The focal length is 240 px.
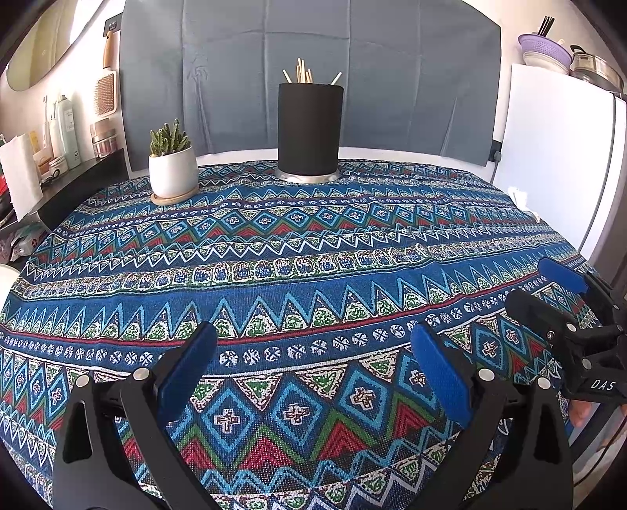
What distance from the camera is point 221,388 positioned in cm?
11.8

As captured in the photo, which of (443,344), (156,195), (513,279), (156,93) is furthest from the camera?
(156,93)

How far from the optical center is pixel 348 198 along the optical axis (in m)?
0.333

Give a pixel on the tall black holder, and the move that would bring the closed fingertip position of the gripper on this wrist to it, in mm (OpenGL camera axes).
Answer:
[310, 130], offset (-2, 225, -202)

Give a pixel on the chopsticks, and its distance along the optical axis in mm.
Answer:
(302, 73), 331 mm

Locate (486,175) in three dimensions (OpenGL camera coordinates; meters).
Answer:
(0.676, 0.311, -0.721)

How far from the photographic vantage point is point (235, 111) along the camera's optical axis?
479mm

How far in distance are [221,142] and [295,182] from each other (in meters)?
0.290

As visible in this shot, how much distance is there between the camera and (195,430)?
9.2cm

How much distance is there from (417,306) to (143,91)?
698 millimetres

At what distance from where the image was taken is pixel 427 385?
0.397 ft

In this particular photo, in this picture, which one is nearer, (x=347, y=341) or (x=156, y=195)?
(x=347, y=341)

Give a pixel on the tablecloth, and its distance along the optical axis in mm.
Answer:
(314, 243), 239 mm

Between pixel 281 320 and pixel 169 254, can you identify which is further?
pixel 169 254

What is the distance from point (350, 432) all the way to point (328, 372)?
0.041m

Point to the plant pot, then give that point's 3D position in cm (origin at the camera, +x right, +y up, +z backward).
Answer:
[173,173], at (-19.4, 11.5, -28.4)

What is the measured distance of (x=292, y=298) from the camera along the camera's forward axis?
0.590 feet

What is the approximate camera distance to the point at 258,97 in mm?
469

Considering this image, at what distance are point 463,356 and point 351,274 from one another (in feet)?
0.445

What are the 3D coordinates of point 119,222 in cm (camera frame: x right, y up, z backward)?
(-27.9, 4.7, -26.5)

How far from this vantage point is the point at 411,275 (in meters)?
0.205
